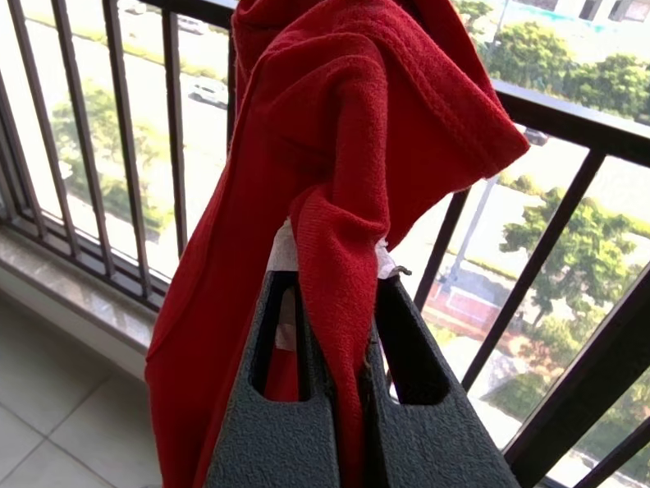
The distance from the camera to point 89,309 is 1.33 metres.
From where the picture was taken, point 604,41 is about 0.67 metres away.
From where the picture was taken, point 576,402 is about 0.85 metres away.
Looking through the camera, point 152,239 is about 1.33 metres away.
The camera is separated from point 46,98 by 1.22 metres.
Point 55,467 lies at roughly 1.26 metres from the camera.
Point 111,149 lies at roughly 1.22 metres from the camera.
